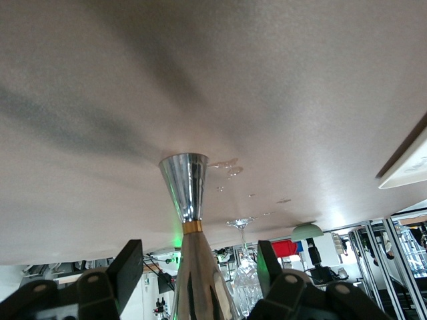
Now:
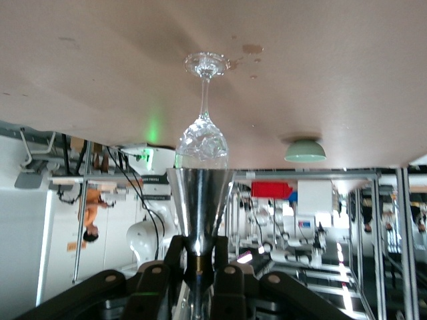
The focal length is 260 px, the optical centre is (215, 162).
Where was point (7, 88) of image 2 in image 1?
[93, 251]
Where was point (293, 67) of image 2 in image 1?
[294, 211]
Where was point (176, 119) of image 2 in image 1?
[207, 236]
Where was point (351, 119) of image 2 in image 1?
[336, 213]
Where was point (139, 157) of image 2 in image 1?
[170, 260]
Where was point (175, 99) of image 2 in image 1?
[212, 232]
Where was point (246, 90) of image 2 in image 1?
[263, 221]
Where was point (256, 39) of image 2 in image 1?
[272, 211]
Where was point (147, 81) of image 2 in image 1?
hidden
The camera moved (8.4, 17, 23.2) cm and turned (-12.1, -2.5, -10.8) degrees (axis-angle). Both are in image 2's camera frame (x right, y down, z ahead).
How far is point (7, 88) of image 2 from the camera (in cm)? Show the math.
Match in image 1: (93, 251)
Lens distortion: small
Without the rotation = (93, 251) rotated by (12.1, 2.5, 10.8) degrees = (102, 171)
Parallax in x = 102 - 7 = 95 px
Pixels from centre = 102 - 215 = -113 px
Depth = (focal length · move right - pixels from centre · move ahead) / parallax = (260 · 8.4 - (-113) · 23.2) / 95 = (2184 - (-2621.6)) / 95 = 4805.6 / 95 = 50.6 cm
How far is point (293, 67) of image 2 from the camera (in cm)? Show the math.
Match in image 1: (294, 211)
Lens distortion: small
Without the rotation = (294, 211) rotated by (12.1, 2.5, 10.8) degrees = (299, 171)
Parallax in y = 171 - 67 = 104 px
Pixels from centre = 171 - 162 = 9 px
Depth = (focal length · move down - pixels from centre · move ahead) / parallax = (260 · 17 - 9 · 23.2) / 104 = (4420 - 208.8) / 104 = 4211.2 / 104 = 40.5 cm
